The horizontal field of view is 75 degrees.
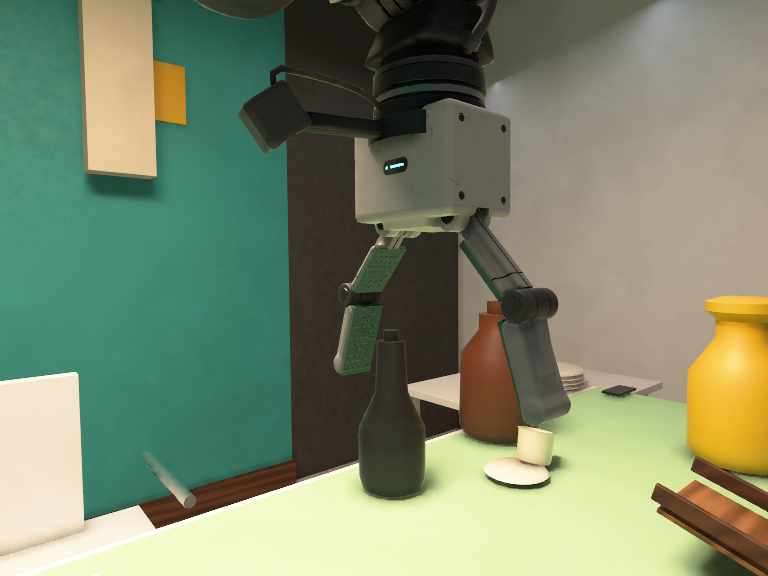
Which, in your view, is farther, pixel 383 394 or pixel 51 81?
pixel 51 81

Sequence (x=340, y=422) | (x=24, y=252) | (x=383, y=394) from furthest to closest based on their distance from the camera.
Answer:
(x=340, y=422) > (x=24, y=252) > (x=383, y=394)

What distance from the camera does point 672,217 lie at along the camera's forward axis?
245.4 centimetres

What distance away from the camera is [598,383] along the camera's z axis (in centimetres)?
214.8

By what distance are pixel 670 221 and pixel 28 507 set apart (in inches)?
107.59

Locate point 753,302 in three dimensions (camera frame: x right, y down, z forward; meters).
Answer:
(0.747, 0.029, 1.016)

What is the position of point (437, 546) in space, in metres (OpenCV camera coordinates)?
(0.082, 0.397, 0.771)

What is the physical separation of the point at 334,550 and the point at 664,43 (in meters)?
2.734

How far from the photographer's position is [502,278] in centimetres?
24.2

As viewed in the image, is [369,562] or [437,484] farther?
[437,484]

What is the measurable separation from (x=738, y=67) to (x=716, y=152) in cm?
36.7

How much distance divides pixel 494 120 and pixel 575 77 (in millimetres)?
2951

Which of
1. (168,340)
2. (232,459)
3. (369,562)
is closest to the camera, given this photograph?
(369,562)

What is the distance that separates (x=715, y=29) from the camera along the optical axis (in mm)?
2286

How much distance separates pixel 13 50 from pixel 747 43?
300.7 centimetres

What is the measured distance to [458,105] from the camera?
244 millimetres

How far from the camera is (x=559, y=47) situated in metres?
2.878

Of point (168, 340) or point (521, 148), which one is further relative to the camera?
point (521, 148)

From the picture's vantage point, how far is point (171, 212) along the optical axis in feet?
7.484

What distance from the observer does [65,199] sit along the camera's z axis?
6.621 ft

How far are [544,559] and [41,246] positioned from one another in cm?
208.3

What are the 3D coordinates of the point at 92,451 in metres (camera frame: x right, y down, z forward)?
(-1.224, 0.687, 2.110)

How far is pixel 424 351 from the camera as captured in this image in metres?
3.345
